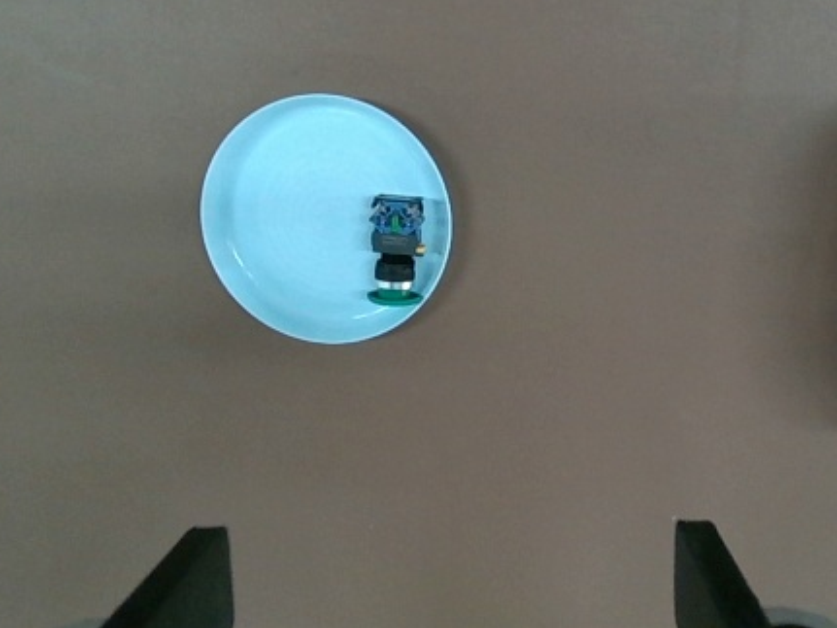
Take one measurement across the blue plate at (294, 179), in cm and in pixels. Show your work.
Actual span ≈ 18.3 cm
Edge pixels: (241, 303), (411, 133)
Apparent span = sqrt((411 - 241)^2 + (303 - 133)^2) = 240 px
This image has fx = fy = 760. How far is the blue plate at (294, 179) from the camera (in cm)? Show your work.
Distance from the camera = focal length * actual span / apparent span = 760 * 18.3 / 240 = 58.0 cm
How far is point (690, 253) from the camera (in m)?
0.56
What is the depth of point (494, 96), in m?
0.54
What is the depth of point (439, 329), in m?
0.58
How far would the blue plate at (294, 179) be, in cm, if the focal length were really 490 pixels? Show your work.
Distance from the camera = focal length * actual span / apparent span = 490 * 18.3 / 240 = 37.4 cm
